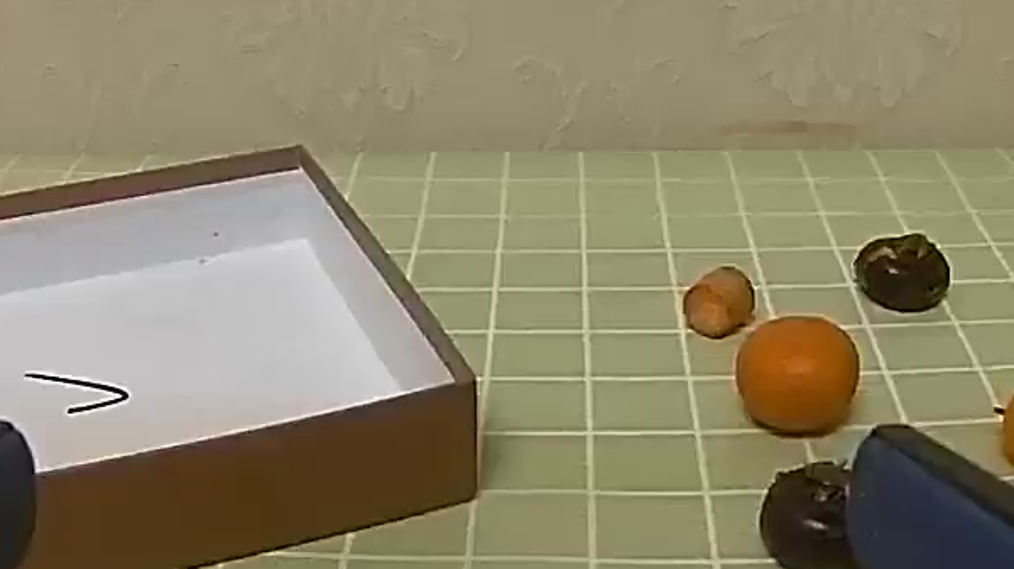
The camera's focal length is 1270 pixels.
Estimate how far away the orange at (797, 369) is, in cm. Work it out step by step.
Real span ≈ 4.1 cm
Endpoints: (797, 316), (797, 434)
Apparent span = 434 − 316 = 118 px
Depth = focal length × real span / apparent span = 1270 × 4.1 / 118 = 44.1 cm
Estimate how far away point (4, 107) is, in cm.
69.6
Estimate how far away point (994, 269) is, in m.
0.52
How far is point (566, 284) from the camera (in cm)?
53.4
